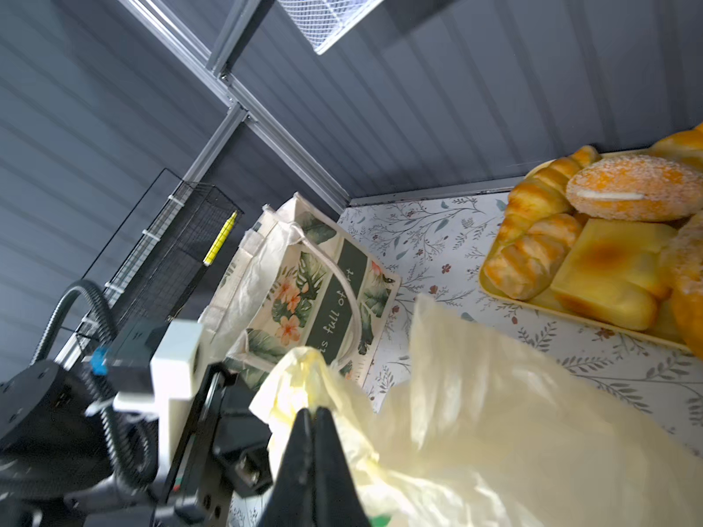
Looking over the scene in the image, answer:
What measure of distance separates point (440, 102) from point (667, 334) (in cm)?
37.9

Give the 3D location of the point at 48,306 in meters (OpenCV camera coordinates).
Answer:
(-0.590, 0.080, 0.509)

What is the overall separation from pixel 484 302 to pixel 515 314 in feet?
0.14

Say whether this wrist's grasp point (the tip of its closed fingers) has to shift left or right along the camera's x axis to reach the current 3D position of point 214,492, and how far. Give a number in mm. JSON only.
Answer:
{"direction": "left", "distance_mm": 72}

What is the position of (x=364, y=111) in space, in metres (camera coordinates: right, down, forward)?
(0.020, -0.276, 0.574)

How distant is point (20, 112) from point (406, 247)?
2.483ft

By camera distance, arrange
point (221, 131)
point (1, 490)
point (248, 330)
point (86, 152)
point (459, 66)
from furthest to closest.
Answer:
1. point (221, 131)
2. point (86, 152)
3. point (459, 66)
4. point (248, 330)
5. point (1, 490)

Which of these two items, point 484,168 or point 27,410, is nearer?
point 27,410

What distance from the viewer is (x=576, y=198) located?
365 millimetres

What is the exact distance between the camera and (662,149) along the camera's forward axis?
356 millimetres

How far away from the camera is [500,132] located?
0.49 metres

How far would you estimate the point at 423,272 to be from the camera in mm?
548

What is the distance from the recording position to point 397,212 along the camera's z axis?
68.1 centimetres

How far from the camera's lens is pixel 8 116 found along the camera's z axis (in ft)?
1.48

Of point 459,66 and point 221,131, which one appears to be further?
point 221,131

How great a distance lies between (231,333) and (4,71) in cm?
59.7

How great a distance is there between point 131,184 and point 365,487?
0.69m

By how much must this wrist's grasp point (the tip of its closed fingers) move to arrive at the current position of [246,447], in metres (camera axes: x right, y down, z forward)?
(-0.055, 0.063, 0.092)

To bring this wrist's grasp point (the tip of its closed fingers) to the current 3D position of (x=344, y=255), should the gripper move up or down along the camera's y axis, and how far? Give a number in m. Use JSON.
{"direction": "up", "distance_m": 0.061}

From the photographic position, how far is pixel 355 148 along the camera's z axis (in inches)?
27.05

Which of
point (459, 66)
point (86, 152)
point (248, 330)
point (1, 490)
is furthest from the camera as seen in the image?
point (86, 152)

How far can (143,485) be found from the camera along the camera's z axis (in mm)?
175

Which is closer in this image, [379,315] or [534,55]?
[534,55]

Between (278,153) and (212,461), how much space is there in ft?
2.38

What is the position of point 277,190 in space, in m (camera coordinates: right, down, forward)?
(-0.206, -0.188, 0.788)

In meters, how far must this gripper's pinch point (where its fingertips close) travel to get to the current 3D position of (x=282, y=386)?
0.02

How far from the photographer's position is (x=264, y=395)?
0.11m
